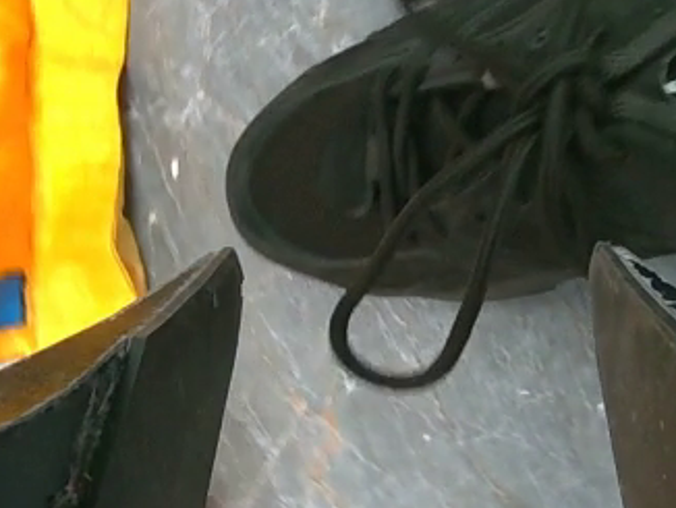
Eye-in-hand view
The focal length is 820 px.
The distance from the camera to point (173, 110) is 381 mm.
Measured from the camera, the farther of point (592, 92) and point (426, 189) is point (426, 189).
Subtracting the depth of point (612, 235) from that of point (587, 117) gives -24 mm.
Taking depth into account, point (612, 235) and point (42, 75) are 299 mm apart.
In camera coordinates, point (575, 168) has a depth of 169 mm.
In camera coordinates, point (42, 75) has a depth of 389 mm.
